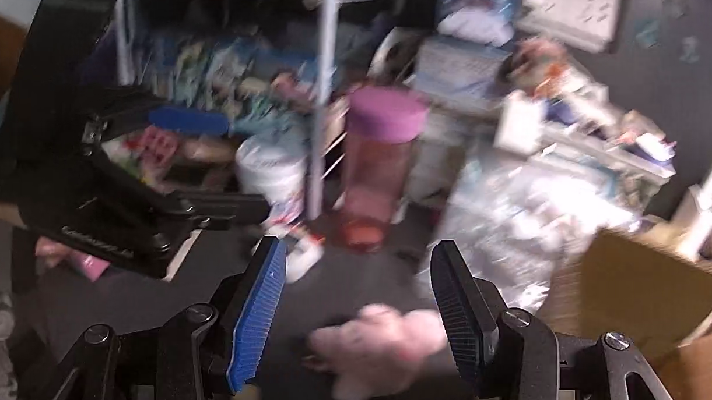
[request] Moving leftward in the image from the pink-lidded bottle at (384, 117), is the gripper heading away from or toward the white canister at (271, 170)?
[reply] toward
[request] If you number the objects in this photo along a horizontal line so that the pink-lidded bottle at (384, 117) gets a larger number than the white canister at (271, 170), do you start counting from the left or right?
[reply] left
